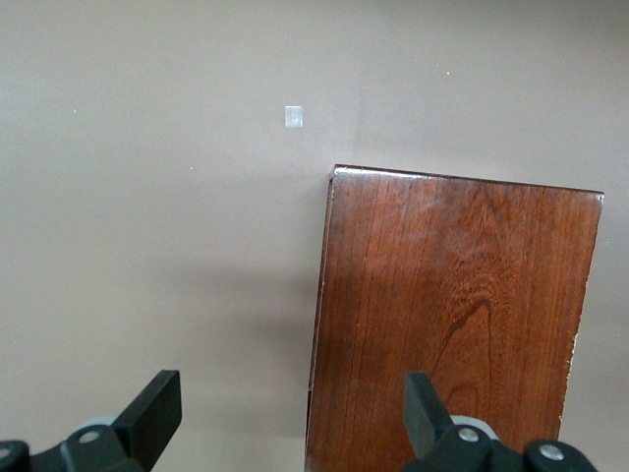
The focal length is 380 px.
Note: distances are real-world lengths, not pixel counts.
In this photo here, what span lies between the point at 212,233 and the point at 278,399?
0.917 ft

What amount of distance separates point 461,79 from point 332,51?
18.8cm

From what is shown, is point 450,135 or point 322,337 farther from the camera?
point 450,135

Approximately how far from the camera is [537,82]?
1.781 ft

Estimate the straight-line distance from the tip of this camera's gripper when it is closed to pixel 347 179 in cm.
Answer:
22.5

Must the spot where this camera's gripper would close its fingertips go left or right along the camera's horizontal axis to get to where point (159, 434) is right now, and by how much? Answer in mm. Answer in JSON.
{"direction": "left", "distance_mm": 45}

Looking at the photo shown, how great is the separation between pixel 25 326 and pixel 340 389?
0.513 metres

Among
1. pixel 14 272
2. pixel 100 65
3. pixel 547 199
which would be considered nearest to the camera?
pixel 547 199

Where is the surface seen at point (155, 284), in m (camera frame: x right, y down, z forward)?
(-0.244, 0.067, 0.572)

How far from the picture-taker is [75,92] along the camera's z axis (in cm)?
53.5

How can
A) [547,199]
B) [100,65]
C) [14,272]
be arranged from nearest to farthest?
[547,199] < [100,65] < [14,272]

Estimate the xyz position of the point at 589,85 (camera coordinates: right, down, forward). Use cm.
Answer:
(39.2, -22.4, 54.4)

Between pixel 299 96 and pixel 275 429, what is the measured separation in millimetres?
511

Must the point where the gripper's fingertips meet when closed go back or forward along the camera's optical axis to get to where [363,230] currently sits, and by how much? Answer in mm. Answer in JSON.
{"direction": "forward", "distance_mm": 193}

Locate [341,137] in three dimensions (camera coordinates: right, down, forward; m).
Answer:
(0.035, -0.148, 0.549)

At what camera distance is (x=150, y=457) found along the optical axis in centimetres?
12.3

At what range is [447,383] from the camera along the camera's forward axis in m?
0.379

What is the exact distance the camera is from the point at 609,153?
1.833 feet

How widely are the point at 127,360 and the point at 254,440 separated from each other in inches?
9.29

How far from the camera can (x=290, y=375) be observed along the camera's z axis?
1.946 ft

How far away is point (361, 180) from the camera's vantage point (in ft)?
1.156

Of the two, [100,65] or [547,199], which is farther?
[100,65]

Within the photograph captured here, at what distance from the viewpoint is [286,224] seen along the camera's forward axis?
22.17 inches

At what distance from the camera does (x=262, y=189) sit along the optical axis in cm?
55.6

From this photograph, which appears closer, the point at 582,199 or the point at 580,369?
the point at 582,199

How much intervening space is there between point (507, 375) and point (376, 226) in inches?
7.90

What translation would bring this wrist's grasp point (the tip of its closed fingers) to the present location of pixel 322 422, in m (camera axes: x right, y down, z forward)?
(0.016, 0.121, 0.218)
